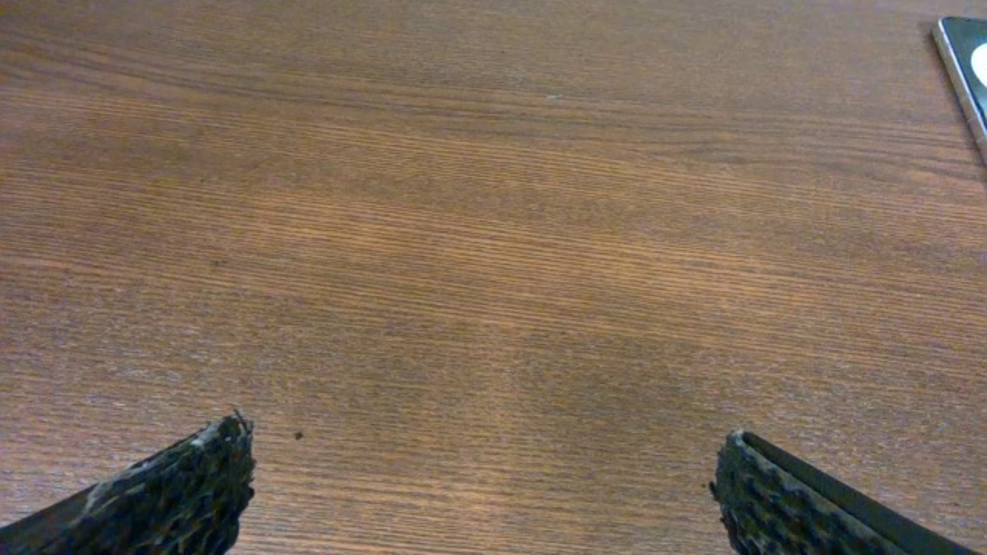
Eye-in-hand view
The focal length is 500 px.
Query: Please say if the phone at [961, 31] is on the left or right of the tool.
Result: right
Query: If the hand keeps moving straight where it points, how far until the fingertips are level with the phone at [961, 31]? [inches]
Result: Looks like 10.3 inches.
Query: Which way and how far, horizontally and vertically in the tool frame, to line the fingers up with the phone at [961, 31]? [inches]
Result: It's 11.0 inches to the right and 2.9 inches up.
